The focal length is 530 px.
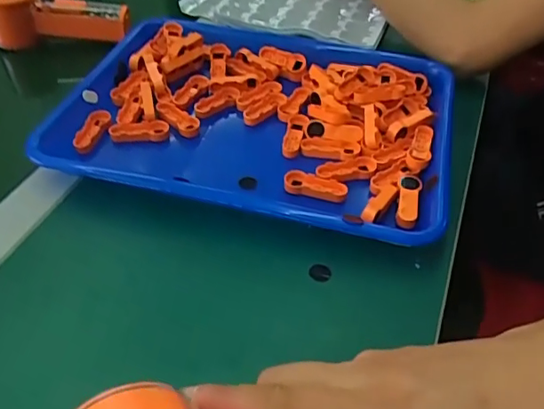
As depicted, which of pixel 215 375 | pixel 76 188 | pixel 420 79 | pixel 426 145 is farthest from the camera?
pixel 420 79

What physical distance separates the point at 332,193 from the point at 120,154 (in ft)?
0.60

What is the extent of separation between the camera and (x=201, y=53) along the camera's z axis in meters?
0.52

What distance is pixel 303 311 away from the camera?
0.36 m

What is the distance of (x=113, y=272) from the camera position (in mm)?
371

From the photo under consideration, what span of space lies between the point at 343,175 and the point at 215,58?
19.6cm

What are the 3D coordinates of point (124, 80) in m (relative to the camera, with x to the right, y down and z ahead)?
(-0.139, -0.117, 0.505)

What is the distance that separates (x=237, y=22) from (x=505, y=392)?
1.627 feet

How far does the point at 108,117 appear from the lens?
1.548ft

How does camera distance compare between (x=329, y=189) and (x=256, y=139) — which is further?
(x=256, y=139)

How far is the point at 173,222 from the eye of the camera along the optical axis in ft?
1.29

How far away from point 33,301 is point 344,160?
0.845 feet

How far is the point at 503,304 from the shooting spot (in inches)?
32.63

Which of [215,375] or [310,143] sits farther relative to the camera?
[310,143]

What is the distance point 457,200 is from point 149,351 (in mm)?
259

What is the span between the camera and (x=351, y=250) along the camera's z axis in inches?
15.03

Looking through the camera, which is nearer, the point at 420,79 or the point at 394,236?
the point at 394,236

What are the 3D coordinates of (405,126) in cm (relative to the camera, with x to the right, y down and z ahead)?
(11.4, -6.6, 45.6)

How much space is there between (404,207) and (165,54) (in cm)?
27.7

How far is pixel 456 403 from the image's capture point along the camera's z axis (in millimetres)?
194

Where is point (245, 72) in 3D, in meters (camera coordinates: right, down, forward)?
(-0.026, -0.129, 0.524)

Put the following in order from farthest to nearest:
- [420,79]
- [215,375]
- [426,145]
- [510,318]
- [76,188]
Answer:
1. [510,318]
2. [420,79]
3. [426,145]
4. [76,188]
5. [215,375]

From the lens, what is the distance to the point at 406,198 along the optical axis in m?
0.41
